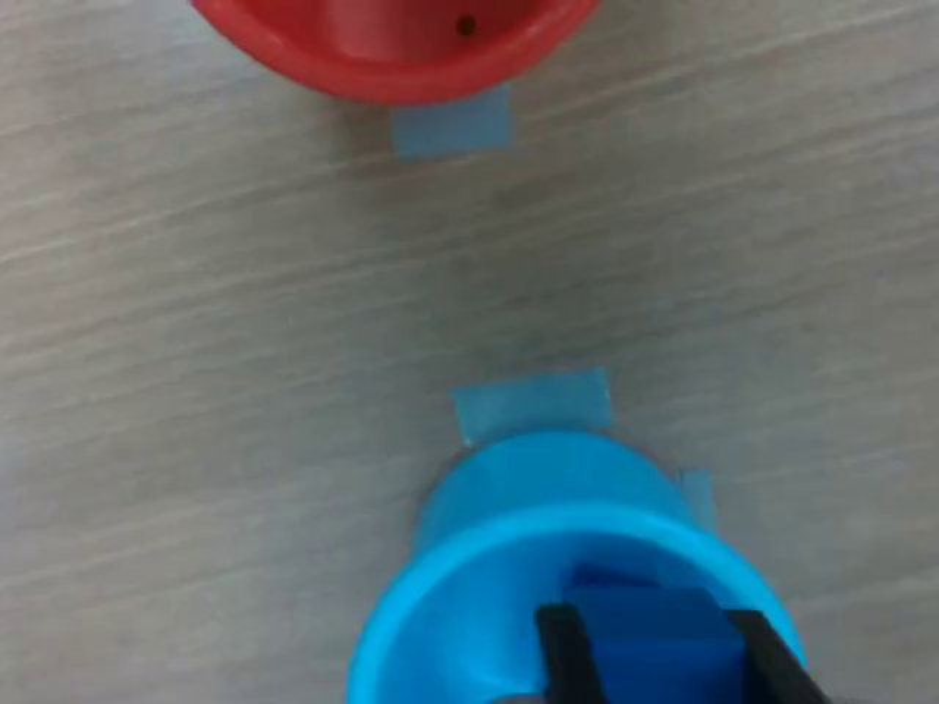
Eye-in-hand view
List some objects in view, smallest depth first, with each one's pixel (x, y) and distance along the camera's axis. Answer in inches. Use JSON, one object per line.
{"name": "light blue cup", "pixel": [502, 537], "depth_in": 7.3}
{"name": "red bowl", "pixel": [388, 52], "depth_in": 9.0}
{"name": "blue tape piece", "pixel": [481, 120], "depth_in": 9.4}
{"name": "blue tape piece", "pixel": [581, 399], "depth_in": 10.1}
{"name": "blue tape piece", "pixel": [696, 486], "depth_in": 10.3}

